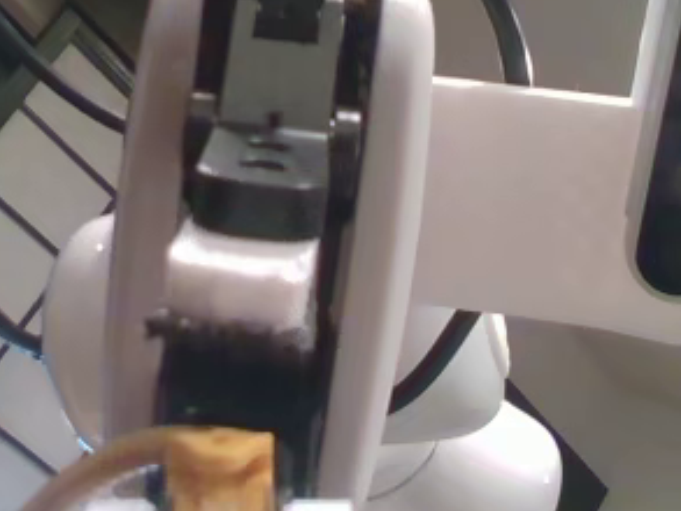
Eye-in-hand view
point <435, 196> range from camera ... 0.3 m.
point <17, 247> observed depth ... 3.1 m.
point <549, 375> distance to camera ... 3.9 m.
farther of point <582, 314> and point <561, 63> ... Point <561, 63>.
